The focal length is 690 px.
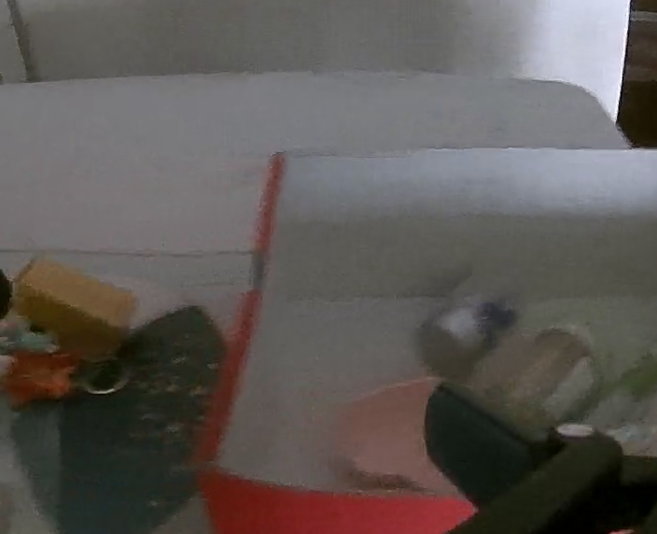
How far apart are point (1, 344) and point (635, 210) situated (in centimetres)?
37.8

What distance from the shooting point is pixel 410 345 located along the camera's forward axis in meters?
0.392

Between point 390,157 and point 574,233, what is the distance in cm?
11.9

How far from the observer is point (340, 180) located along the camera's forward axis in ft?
1.221

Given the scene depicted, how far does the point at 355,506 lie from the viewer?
0.696 ft

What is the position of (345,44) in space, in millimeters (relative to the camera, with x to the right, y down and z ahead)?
(41, -425, 1291)

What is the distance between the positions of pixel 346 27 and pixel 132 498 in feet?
3.647

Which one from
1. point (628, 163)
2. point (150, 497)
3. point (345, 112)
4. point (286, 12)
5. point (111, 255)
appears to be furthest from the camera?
point (286, 12)

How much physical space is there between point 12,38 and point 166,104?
2.691 ft

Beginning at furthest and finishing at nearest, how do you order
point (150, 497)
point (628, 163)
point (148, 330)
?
1. point (148, 330)
2. point (628, 163)
3. point (150, 497)

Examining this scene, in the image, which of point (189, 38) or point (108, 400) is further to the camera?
point (189, 38)

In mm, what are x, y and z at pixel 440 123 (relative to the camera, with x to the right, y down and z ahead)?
(99, -122, 587)

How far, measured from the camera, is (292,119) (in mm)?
607

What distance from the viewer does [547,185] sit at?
1.206 feet

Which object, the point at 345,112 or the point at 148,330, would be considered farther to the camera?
the point at 345,112

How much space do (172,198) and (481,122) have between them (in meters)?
0.272

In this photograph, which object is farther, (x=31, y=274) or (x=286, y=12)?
(x=286, y=12)

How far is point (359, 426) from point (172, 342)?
5.31 inches

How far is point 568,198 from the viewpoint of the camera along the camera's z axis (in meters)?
0.371

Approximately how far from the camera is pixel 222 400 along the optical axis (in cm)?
24.6

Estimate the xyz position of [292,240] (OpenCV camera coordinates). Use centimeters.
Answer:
(-2.1, -1.5, 39.8)

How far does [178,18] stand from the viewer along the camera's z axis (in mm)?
1262

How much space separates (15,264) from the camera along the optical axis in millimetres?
467
